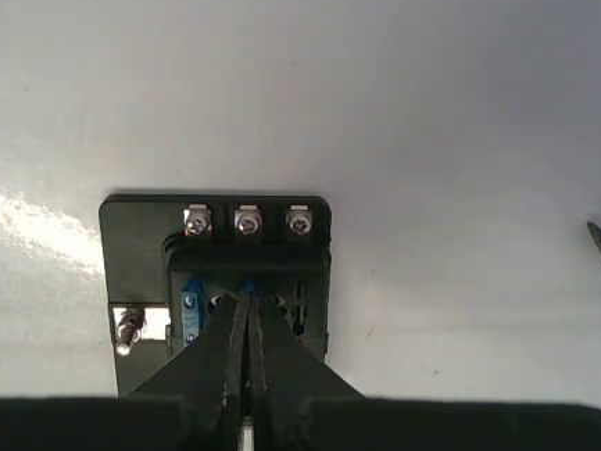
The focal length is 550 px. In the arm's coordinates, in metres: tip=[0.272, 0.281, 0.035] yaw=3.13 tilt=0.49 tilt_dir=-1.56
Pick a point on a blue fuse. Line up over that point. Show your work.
Blue fuse: pixel (190, 297)
Where the gripper would land: (241, 262)
Gap right in the picture ≈ -0.013 m
Gap up in the picture ≈ 0.000 m
Picture right, in the arm's axes = (cos(yaw), sin(yaw)) = (cos(3.13), sin(3.13)) = (-1.000, 0.012)
Picture up, in the arm's axes = (-sin(yaw), cos(yaw)) = (-0.012, -1.000)
Move = gap right × picture right + gap up × picture up = -0.013 × (-1.000, 0.012) + 0.000 × (-0.012, -1.000) = (0.013, 0.000) m
Goal = tip + move = (0.272, 0.281) + (0.013, 0.000) = (0.285, 0.281) m
Length of the move = √(0.013² + 0.000²) = 0.013 m
Lined up before the move (within 0.02 m)? 0.013 < 0.02, so yes
